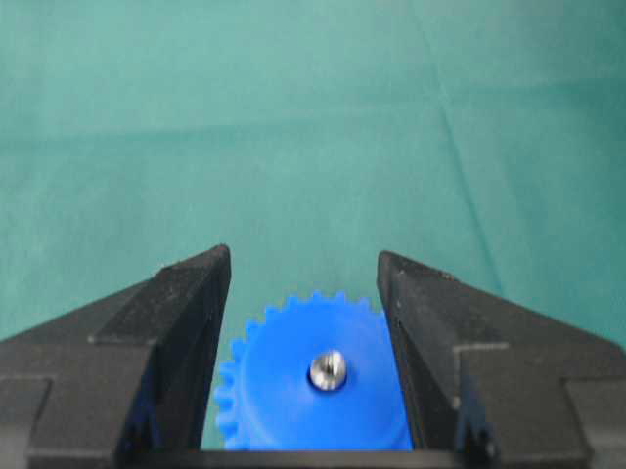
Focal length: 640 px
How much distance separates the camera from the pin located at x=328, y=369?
212 millimetres.
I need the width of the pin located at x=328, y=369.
13 millimetres.
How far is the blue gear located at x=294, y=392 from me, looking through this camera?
209 millimetres.
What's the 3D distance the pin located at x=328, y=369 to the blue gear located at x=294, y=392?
13 millimetres.
